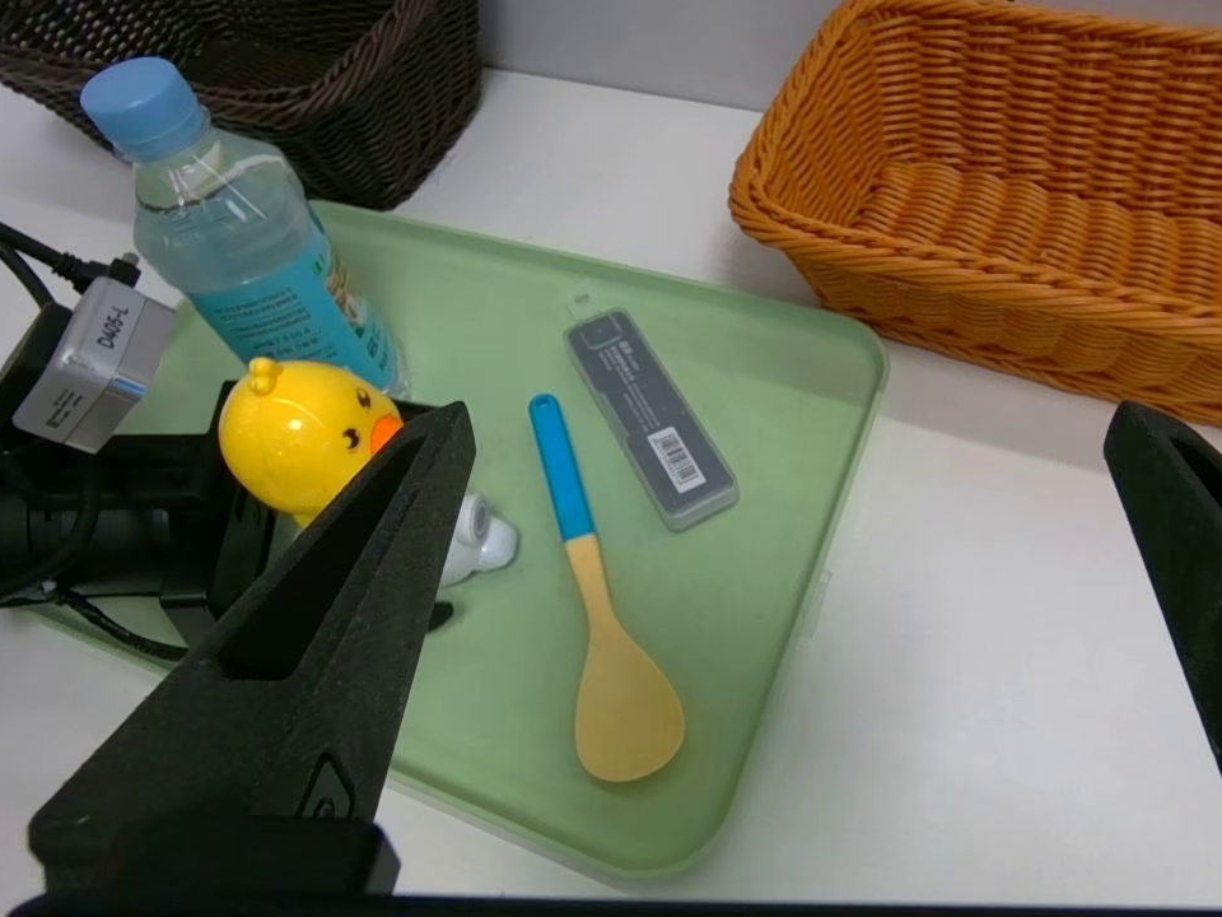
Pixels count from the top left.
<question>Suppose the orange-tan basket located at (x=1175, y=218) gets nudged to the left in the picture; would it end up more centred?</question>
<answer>yes</answer>
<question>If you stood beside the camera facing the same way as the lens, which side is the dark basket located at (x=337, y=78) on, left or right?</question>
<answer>left</answer>
